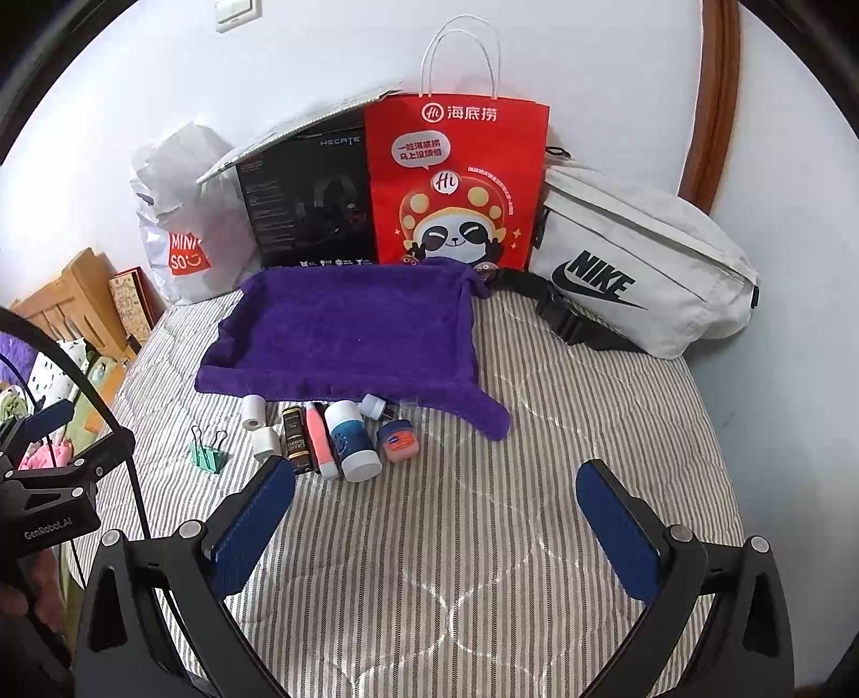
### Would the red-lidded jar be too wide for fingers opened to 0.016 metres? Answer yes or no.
yes

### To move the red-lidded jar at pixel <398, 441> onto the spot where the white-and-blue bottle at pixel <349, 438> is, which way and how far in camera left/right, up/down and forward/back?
left: 0.043 metres; up: 0.005 metres; back: 0.016 metres

